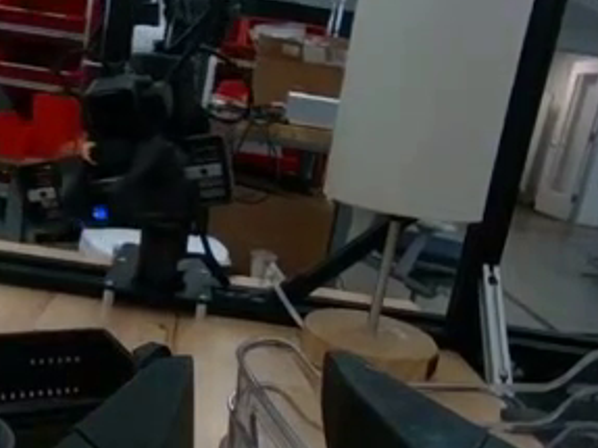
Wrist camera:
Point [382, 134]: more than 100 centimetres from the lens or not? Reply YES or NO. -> NO
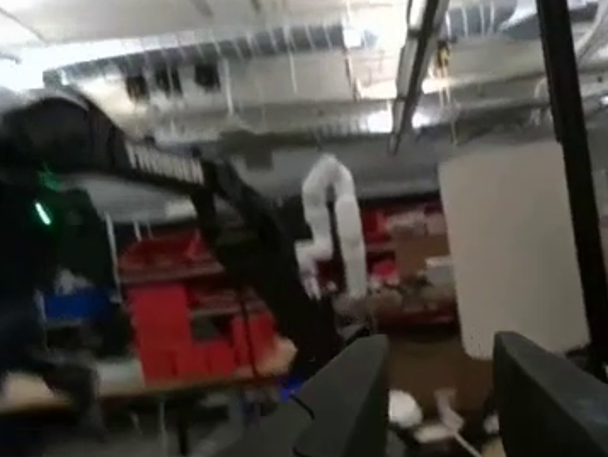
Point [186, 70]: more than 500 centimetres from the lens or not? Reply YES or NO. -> NO
